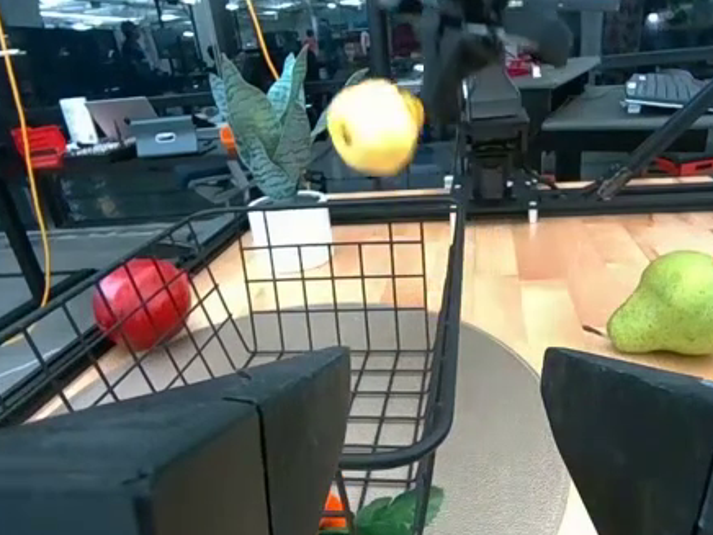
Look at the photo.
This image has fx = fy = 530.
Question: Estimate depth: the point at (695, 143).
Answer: 99.6 centimetres

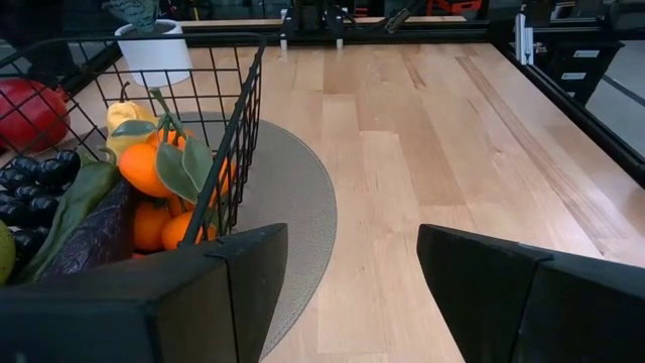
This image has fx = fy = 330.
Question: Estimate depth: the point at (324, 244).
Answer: 27.7 centimetres

